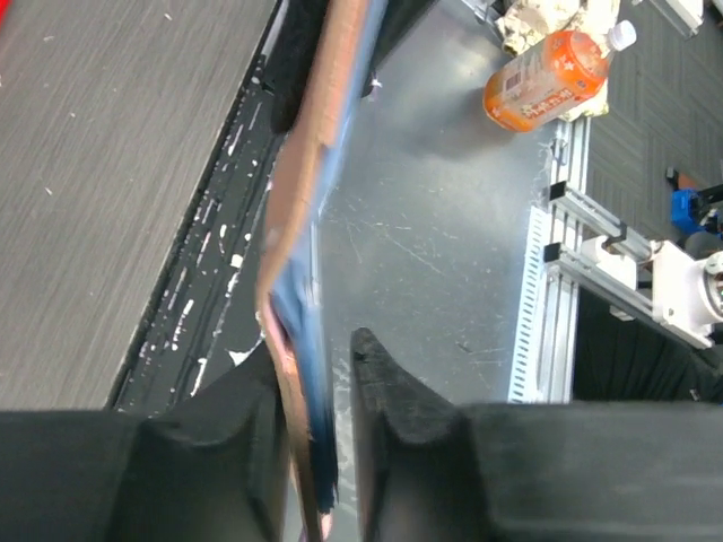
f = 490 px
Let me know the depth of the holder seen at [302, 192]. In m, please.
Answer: 0.076
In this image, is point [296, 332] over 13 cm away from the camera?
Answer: No
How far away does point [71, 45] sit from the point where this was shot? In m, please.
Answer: 0.443
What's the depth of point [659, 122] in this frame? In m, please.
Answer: 2.980
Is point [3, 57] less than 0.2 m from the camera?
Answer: No
